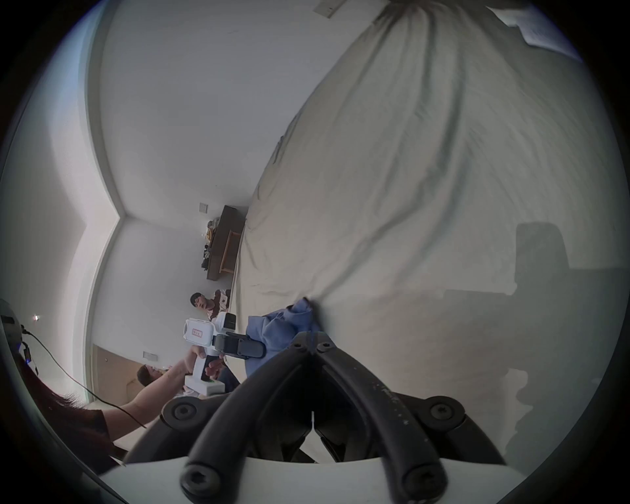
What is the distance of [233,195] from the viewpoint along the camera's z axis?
68.82 inches

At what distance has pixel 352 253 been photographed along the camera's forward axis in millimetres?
252

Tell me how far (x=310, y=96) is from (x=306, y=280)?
111.3cm

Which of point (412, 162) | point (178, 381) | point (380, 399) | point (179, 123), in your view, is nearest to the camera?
point (380, 399)

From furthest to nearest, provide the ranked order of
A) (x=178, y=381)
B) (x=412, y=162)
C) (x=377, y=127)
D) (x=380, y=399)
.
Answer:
(x=178, y=381) > (x=377, y=127) > (x=412, y=162) > (x=380, y=399)

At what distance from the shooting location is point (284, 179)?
2.322ft

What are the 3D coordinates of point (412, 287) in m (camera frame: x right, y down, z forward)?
(0.094, 0.034, 0.161)

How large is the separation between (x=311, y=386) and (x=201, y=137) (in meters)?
1.69

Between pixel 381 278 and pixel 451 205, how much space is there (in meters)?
0.11

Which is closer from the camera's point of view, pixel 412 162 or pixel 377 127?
pixel 412 162

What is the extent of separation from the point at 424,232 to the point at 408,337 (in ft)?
0.34

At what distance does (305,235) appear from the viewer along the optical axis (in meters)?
0.40

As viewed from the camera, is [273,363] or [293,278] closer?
[273,363]

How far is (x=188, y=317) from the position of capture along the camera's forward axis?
2.00m

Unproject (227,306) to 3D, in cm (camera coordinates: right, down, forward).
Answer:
(-109.1, 67.6, 209.8)

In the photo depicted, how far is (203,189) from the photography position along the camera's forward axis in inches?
64.17

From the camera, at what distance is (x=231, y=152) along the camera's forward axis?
4.215ft

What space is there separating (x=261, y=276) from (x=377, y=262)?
0.50 m

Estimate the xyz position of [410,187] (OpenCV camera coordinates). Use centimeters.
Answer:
(11.0, -7.5, 18.7)

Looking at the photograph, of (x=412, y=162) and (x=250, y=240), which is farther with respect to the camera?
(x=250, y=240)

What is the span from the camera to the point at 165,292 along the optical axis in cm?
193.7

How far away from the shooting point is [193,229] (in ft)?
7.38

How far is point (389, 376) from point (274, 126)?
1.45m
